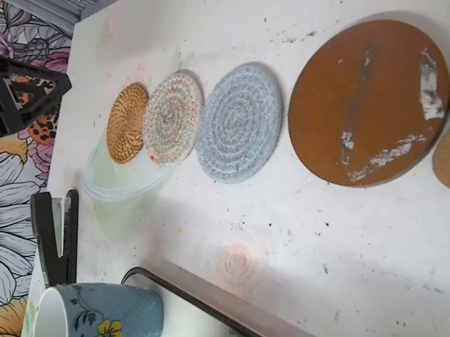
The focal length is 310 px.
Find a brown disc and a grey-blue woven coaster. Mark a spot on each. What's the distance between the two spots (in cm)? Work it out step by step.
Brown disc: at (371, 95), depth ≈ 20.7 cm
Grey-blue woven coaster: at (240, 120), depth ≈ 29.2 cm
Difference in the image plane ≈ 8.8 cm
Depth difference = 29.2 - 20.7 = 8.5 cm
Straight-line distance = sqrt(difference in the image plane^2 + depth difference^2) = sqrt(8.8^2 + 8.5^2) = 12.2 cm
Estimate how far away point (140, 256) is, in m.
0.383
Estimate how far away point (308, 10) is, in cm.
26.3
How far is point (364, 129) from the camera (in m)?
0.208
